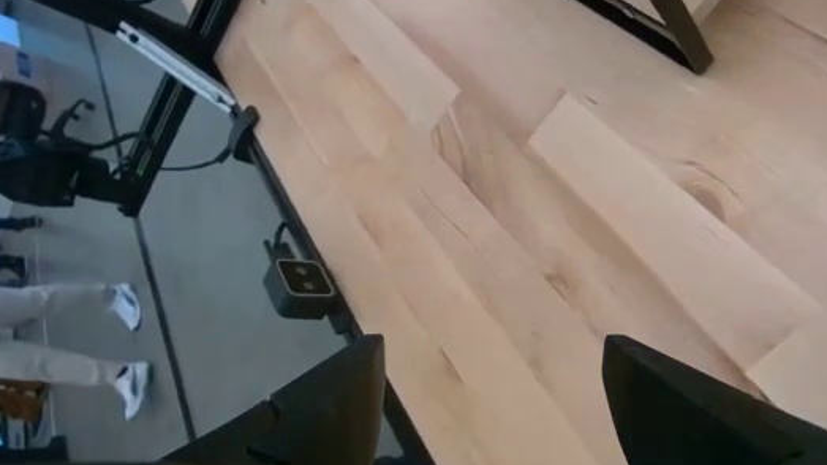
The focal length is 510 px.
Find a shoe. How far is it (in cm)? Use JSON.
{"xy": [133, 380], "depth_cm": 267.1}
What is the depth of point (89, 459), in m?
2.95
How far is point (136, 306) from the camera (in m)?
2.77
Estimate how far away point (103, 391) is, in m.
2.94
